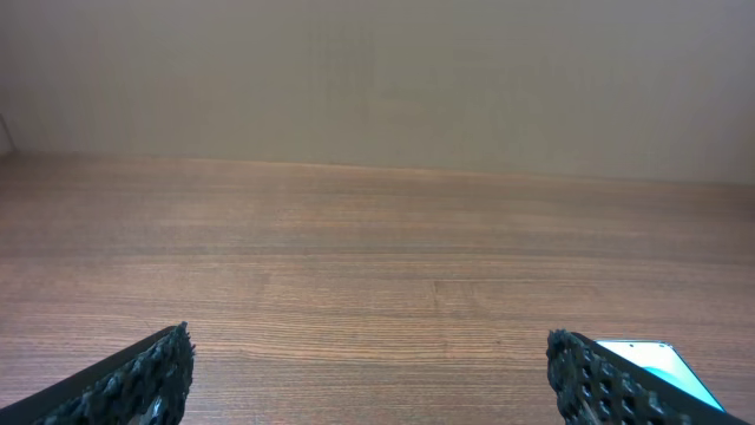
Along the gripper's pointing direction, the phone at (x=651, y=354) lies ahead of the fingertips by 15.7 cm.
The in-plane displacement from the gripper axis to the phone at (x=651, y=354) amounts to 22.4 cm right and 16.8 cm down.
